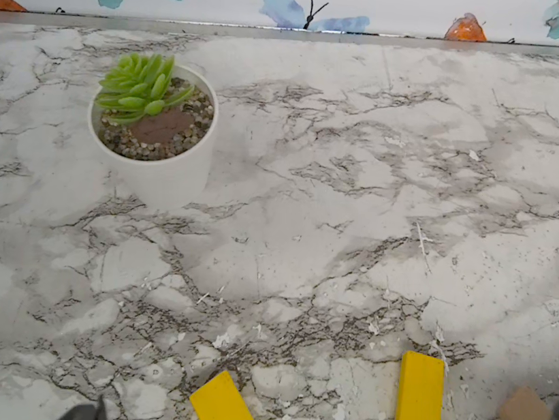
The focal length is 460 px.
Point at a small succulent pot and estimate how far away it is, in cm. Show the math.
Position in the image: (163, 174)
Opposite edges: (87, 118), (215, 145)
Size in pixels = √((215 − 87)² + (145 − 118)²) = 131 px
Actual size ≈ 9.0 cm
Distance from the camera = focal length × actual size / size in pixels = 460 × 9.0 / 131 = 31.6 cm
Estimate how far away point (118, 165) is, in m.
0.33
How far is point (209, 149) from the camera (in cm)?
34.1
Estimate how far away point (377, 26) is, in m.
0.56
